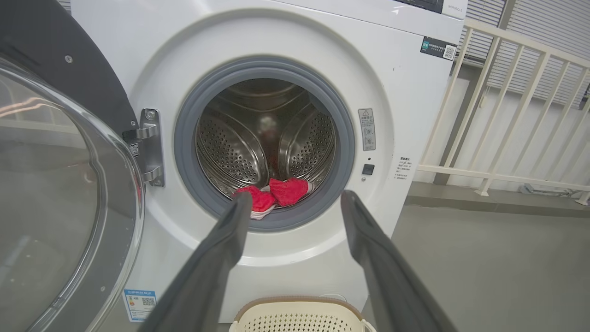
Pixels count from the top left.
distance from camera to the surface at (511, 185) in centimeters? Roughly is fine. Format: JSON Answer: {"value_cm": 159}
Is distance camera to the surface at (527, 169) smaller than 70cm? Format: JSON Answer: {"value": false}
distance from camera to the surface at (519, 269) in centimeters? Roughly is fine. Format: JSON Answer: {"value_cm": 89}
